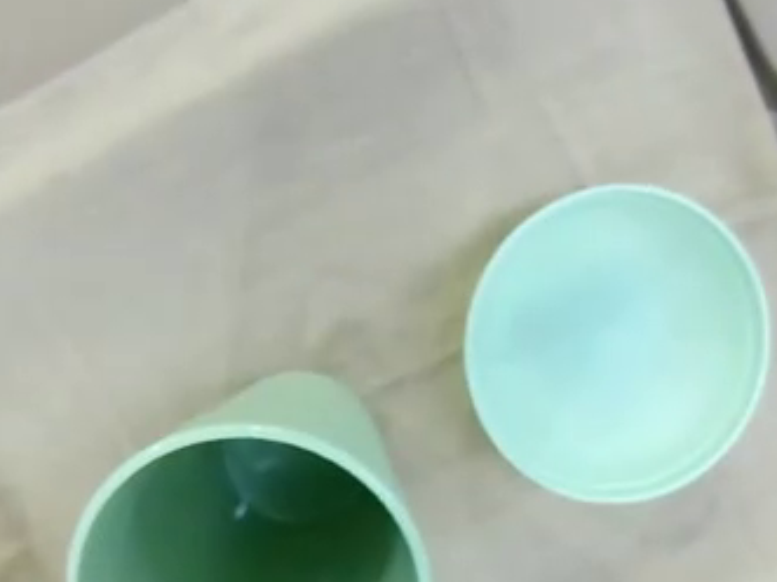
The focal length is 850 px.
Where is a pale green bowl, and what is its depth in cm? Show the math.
Position in the image: (616, 357)
Opposite edges: (617, 186), (617, 501)
Span in the image = 501 - 186 = 315 px
True span ≈ 11.3 cm
Depth = focal length × true span / span in the image = 850 × 11.3 / 315 = 30.5 cm
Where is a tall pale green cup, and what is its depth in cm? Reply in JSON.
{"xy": [250, 576], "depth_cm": 30.2}
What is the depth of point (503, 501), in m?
0.352
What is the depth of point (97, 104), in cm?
33.4
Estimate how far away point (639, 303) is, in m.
0.307
